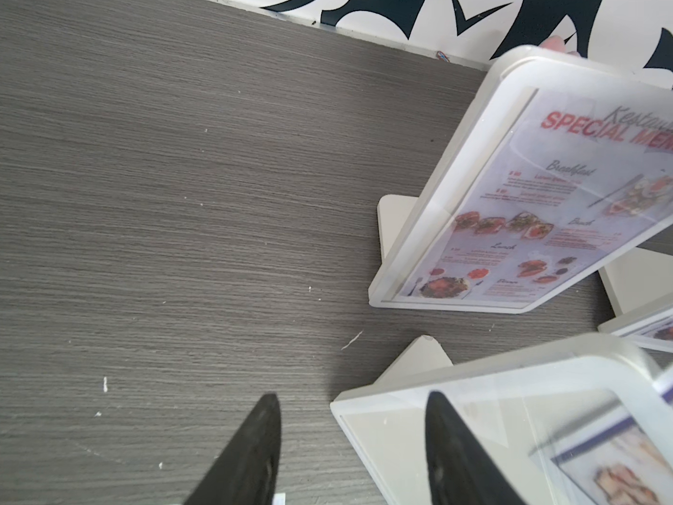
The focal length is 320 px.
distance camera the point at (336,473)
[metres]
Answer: 0.254 metres
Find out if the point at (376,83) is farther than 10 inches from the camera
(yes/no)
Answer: Yes
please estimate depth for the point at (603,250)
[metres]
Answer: 0.230 metres
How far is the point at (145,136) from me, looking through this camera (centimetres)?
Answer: 29.9 centimetres
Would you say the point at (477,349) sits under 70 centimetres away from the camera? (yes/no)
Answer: Yes
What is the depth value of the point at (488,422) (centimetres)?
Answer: 13.3 centimetres
